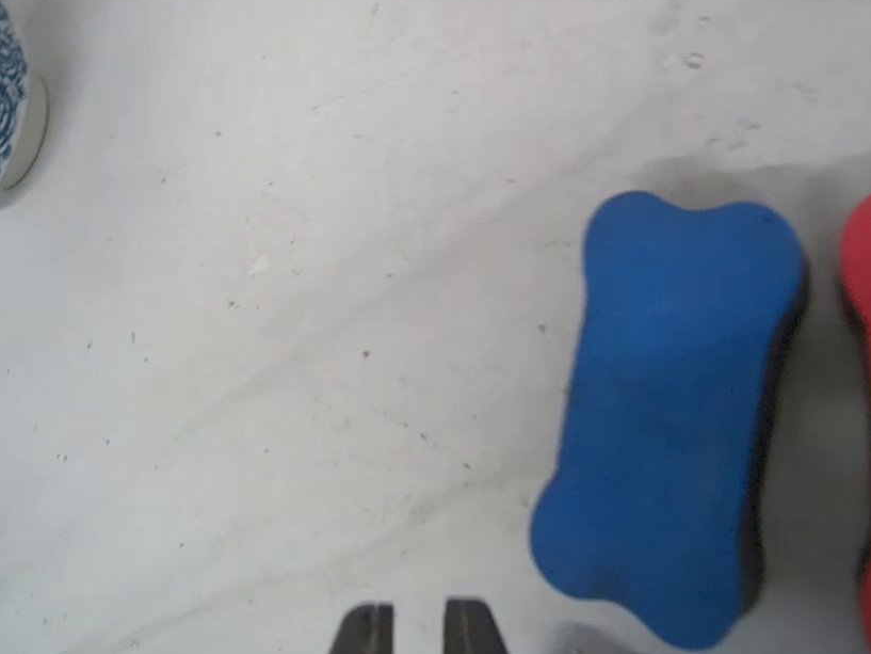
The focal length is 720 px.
### How wide is the blue eraser at x=645, y=532, for grasping purposes?
3.4 cm.

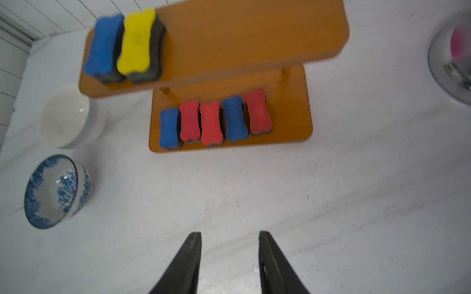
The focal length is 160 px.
### How wide is the end red eraser at x=190, y=133, for grasping purposes?
3.3 cm.

